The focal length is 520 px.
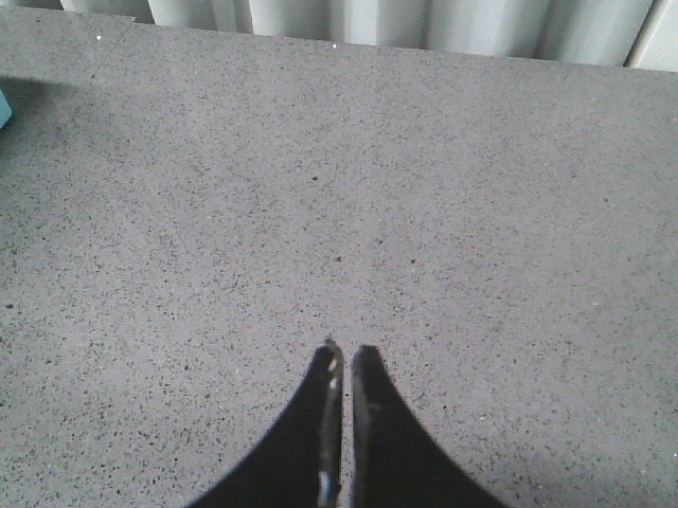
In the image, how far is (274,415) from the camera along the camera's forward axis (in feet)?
1.124

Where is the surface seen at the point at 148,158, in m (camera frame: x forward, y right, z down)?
(0.489, -0.182, -0.079)

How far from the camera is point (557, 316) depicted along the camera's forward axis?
0.383 m

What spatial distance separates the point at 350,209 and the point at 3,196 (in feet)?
1.002

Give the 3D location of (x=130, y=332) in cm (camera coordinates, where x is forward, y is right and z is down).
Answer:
(38.0, -15.5, 6.6)

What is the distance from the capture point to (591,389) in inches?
13.75

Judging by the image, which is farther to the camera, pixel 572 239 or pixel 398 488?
pixel 572 239

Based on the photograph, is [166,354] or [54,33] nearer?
[166,354]

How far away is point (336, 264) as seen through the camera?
41.4cm

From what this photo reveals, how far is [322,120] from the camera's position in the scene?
1.702 ft

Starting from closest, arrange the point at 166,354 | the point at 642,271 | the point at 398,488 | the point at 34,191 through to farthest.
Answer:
the point at 398,488
the point at 166,354
the point at 642,271
the point at 34,191

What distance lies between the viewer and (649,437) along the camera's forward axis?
0.330 metres

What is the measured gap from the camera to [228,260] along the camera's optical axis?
0.418 m

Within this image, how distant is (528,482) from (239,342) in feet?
0.682

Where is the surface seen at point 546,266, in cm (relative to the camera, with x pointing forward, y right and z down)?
(40.9, 15.9, 1.8)

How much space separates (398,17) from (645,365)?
423 mm

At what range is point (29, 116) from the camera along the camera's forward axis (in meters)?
0.525

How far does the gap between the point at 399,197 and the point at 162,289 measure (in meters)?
0.211

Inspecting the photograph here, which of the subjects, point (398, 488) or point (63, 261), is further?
point (63, 261)

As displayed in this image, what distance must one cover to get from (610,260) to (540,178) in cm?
9.6

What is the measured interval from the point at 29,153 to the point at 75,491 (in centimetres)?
32.3

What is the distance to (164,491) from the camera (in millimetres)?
316

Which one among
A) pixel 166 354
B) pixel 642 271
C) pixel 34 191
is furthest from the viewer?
pixel 34 191
